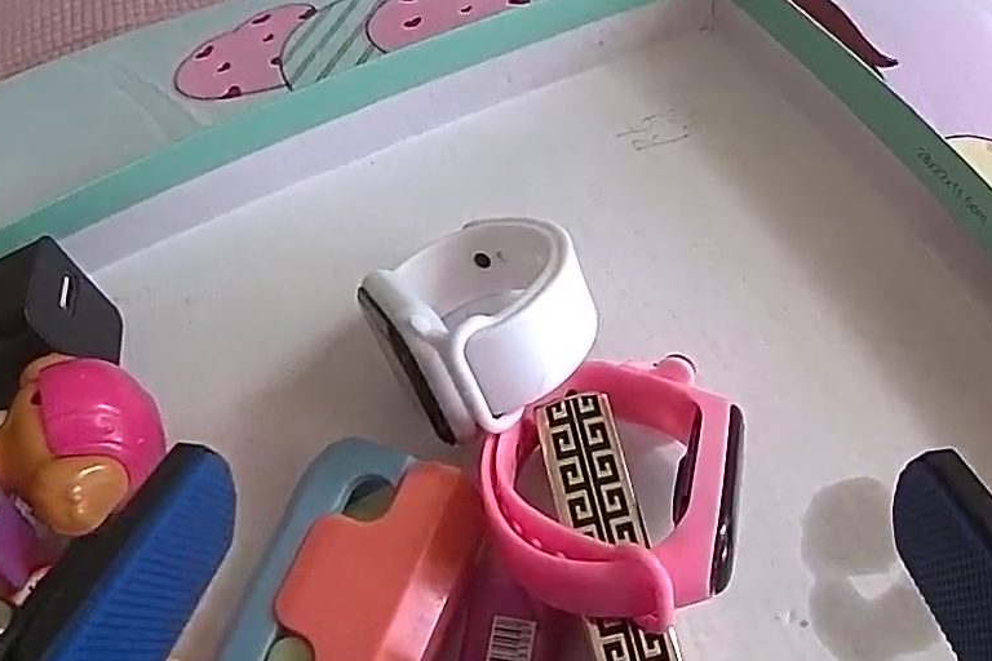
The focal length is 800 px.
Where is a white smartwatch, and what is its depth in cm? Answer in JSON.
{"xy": [488, 319], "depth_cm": 14.5}
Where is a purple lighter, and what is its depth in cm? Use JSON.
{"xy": [510, 639], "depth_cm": 13.3}
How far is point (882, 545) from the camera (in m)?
0.146
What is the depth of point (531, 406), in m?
0.157
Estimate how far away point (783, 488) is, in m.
0.158
